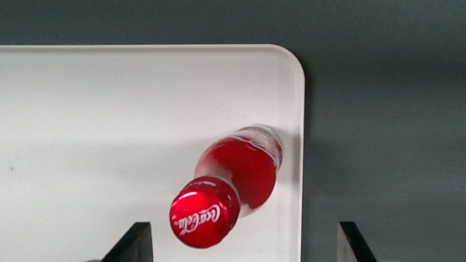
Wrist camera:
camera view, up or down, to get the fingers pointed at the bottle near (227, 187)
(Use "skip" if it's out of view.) Up.
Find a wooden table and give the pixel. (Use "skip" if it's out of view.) skip
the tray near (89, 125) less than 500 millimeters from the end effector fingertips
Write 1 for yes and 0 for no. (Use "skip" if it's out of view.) 1
